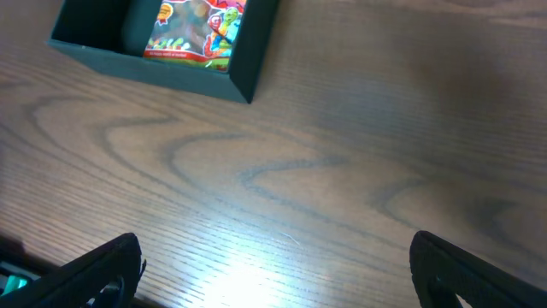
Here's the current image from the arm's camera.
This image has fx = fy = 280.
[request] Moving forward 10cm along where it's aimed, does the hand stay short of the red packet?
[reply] yes
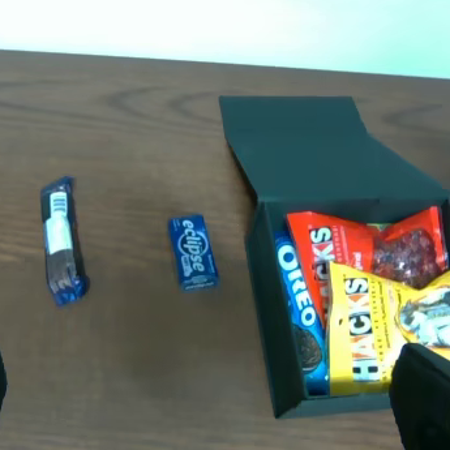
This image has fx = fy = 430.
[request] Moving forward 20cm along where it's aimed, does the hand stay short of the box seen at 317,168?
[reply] yes
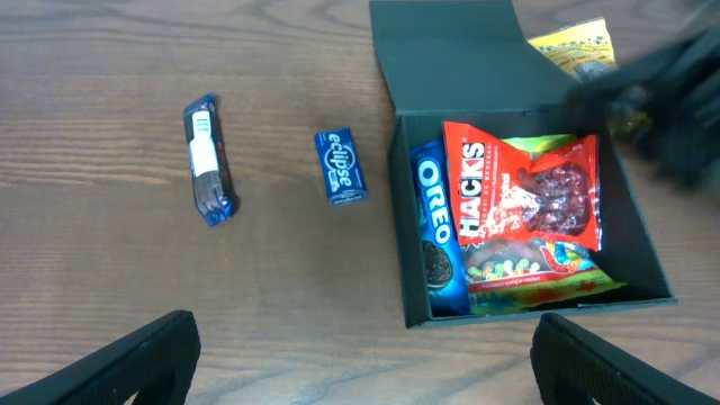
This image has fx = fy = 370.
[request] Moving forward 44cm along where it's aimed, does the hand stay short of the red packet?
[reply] no
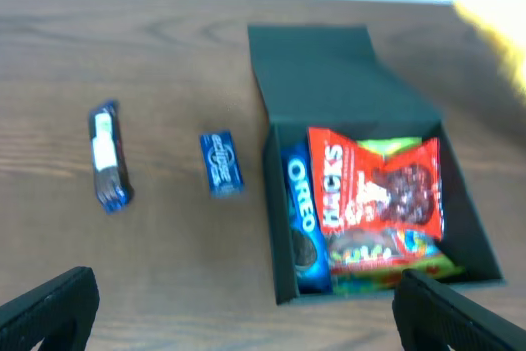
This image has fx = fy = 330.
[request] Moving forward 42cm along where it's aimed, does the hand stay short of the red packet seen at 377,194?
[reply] no
